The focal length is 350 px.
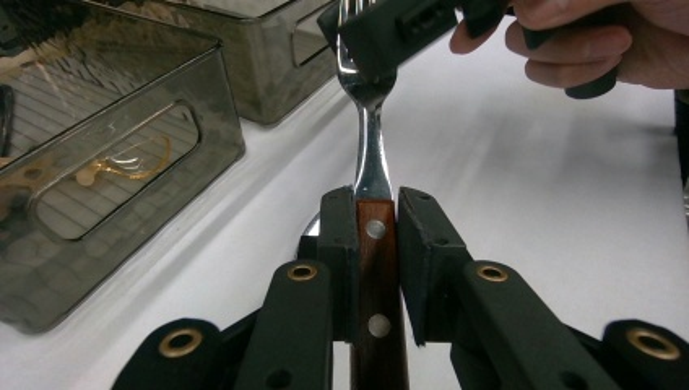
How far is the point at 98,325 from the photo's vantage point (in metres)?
0.16

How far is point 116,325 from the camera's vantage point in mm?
163

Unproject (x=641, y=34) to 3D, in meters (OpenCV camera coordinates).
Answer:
(0.149, -0.081, 0.176)

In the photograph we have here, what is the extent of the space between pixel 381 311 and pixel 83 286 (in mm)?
157

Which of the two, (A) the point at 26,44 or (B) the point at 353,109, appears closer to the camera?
(B) the point at 353,109

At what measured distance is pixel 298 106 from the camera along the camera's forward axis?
0.906ft

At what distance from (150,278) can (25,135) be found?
0.17 m

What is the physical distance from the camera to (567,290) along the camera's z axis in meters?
0.18

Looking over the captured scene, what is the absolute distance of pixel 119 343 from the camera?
157 mm

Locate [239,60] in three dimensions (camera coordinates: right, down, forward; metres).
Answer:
(-0.066, -0.084, 0.221)

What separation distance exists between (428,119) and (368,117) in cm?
16.7

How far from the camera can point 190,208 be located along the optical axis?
0.21 meters

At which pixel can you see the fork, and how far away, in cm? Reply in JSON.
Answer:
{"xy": [372, 174], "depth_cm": 10.3}

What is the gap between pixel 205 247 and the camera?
0.628 feet

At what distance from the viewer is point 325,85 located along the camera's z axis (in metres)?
0.30

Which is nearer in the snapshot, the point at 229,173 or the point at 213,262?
the point at 213,262

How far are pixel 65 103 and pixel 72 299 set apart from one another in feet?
0.62

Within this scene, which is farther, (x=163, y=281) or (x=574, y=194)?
(x=574, y=194)
